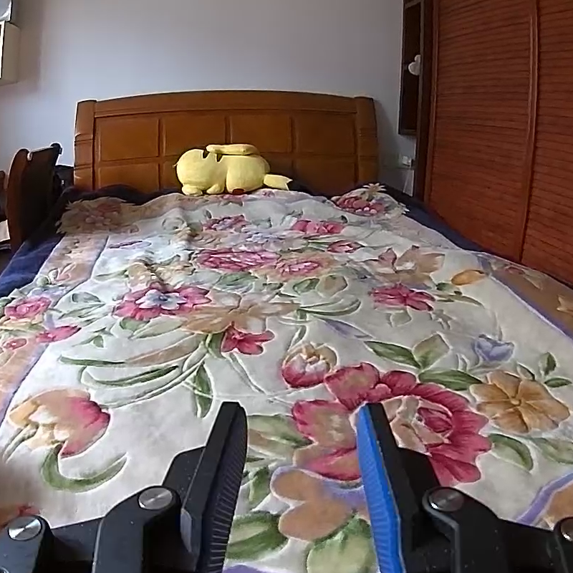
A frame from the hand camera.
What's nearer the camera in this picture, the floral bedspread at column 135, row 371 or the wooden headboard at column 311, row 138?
the floral bedspread
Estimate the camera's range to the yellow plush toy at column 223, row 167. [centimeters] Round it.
Roughly 166 centimeters.
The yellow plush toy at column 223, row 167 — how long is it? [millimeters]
About 366 millimeters, I think.
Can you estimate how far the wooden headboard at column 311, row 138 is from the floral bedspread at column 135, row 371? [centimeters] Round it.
Best guess: 159 centimeters.
